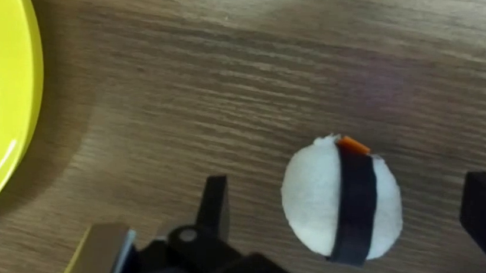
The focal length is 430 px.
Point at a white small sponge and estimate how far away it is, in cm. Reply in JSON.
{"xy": [311, 197], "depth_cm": 15.4}
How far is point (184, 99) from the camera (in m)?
0.189
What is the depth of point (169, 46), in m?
0.186
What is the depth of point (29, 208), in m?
0.214
